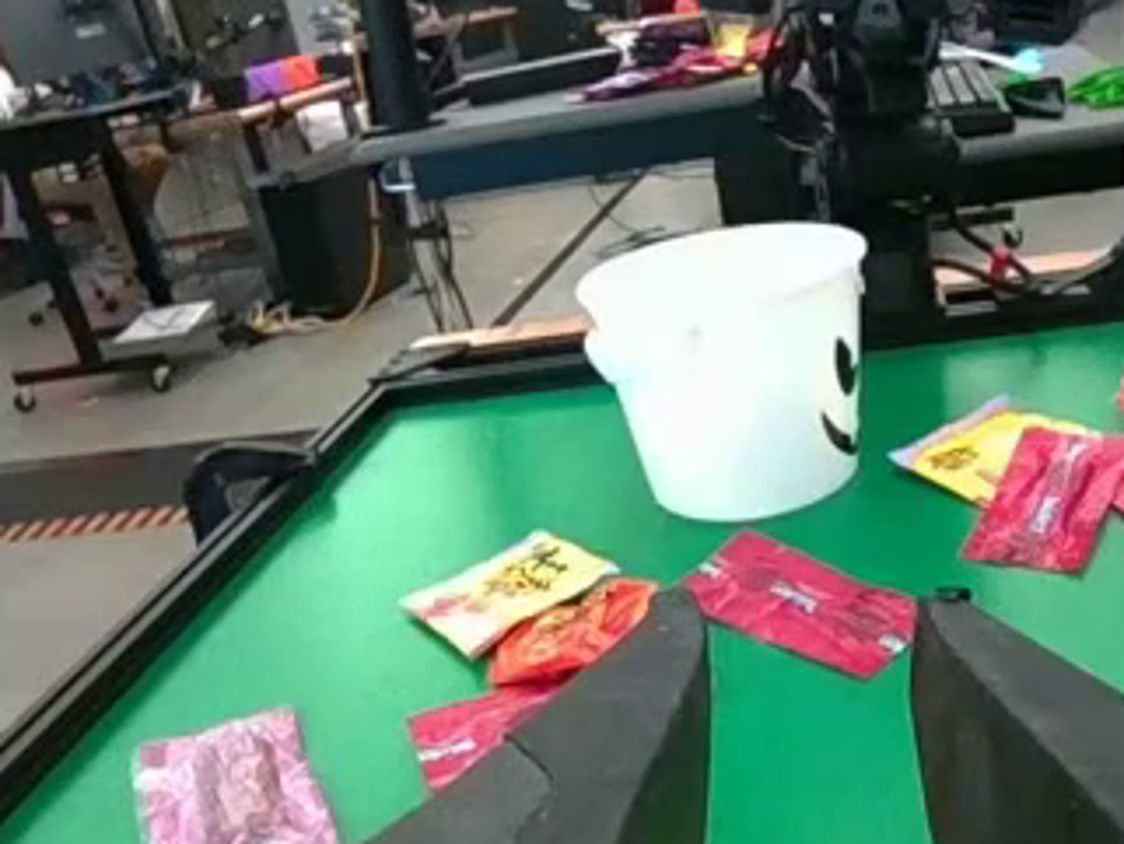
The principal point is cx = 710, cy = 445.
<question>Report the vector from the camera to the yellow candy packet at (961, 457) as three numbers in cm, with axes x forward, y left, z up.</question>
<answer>(57.4, -12.7, -0.6)</answer>
